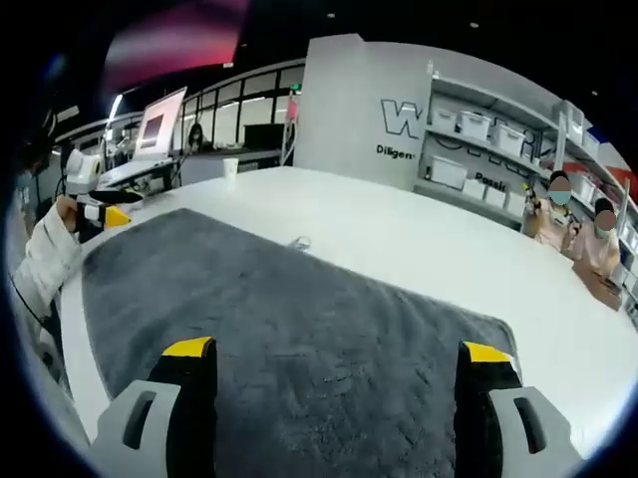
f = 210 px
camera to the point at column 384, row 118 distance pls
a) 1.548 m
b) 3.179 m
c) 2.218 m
c
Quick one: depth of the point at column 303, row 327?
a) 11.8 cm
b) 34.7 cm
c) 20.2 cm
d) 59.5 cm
c
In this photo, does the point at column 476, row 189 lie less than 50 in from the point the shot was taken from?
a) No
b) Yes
a
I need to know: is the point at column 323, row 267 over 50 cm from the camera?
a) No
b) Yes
a
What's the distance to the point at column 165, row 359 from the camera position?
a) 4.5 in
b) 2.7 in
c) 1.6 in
b
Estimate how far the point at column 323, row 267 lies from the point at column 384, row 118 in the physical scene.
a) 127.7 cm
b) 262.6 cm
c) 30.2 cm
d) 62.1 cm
b
